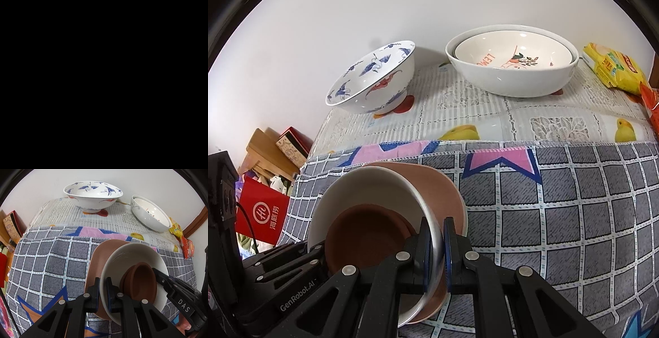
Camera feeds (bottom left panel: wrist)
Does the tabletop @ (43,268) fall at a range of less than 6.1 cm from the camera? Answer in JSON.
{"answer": false}
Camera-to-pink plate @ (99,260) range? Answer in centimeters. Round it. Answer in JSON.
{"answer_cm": 13}
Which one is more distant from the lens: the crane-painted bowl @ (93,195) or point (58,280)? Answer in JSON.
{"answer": "crane-painted bowl @ (93,195)"}
